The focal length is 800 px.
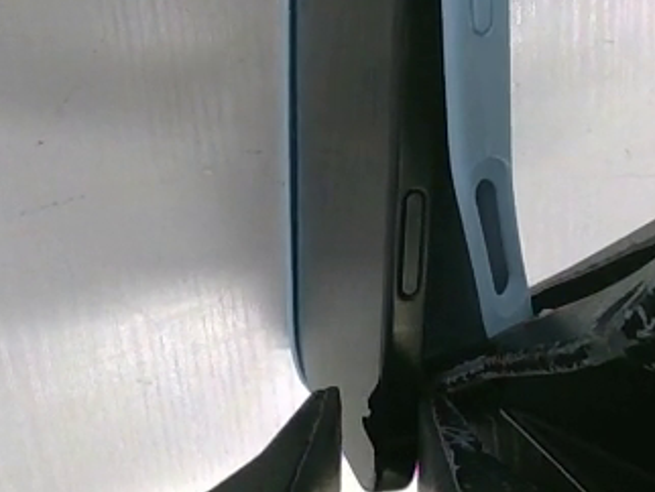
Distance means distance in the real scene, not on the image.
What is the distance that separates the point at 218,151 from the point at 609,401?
10.9 centimetres

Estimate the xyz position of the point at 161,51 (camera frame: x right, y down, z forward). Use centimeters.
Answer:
(-3.4, -4.0, 17.2)

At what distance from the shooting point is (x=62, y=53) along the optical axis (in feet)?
0.546

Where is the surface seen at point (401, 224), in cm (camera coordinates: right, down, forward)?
(1.1, -0.3, 12.1)

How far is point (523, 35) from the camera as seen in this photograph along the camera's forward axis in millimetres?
192

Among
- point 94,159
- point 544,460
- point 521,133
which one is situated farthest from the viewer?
point 521,133

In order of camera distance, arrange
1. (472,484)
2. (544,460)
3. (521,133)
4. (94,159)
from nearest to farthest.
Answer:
(472,484), (544,460), (94,159), (521,133)

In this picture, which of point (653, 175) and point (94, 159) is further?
point (653, 175)

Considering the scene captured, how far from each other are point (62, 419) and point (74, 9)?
3.55 inches

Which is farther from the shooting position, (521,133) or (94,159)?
(521,133)

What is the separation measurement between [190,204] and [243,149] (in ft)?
0.055

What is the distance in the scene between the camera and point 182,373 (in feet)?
0.629

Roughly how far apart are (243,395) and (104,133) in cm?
7.0

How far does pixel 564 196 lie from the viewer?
0.208 m

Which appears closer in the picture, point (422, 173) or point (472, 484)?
point (472, 484)

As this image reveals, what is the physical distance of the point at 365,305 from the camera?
0.135m

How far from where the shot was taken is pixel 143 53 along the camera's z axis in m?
0.171

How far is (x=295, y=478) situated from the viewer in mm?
98

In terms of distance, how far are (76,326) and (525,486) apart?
0.393 ft

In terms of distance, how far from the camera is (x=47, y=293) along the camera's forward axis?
0.584 ft

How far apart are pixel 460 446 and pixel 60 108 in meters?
0.109

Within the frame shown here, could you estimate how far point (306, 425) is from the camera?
4.74 inches

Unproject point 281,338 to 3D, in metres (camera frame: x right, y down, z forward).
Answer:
(-0.011, 0.023, 0.196)
